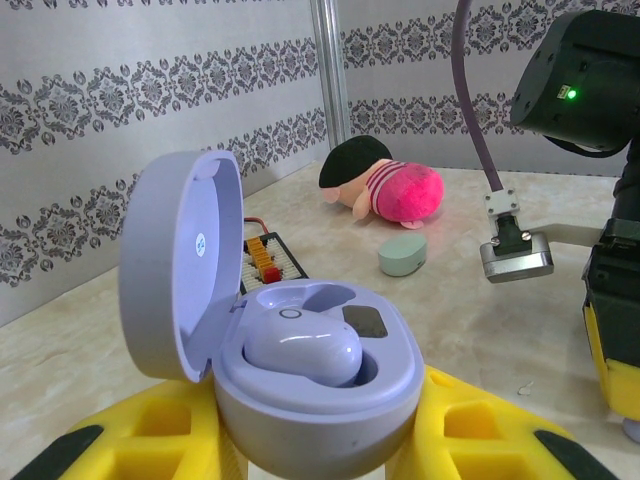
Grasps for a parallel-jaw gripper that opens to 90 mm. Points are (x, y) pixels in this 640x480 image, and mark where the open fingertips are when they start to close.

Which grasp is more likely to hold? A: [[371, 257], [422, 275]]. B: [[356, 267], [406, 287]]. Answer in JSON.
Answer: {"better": "A", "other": "slips"}

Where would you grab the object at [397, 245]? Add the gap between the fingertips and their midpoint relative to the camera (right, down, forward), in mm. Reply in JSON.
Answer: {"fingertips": [[370, 262], [428, 271]], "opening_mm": 63, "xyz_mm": [88, 24, 408]}

